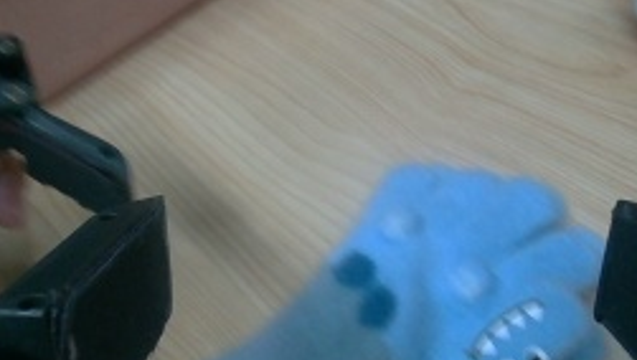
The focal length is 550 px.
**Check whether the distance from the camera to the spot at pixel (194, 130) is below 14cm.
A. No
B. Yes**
A

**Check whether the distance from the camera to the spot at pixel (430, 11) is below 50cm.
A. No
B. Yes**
B

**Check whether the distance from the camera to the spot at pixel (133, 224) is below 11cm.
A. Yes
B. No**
A

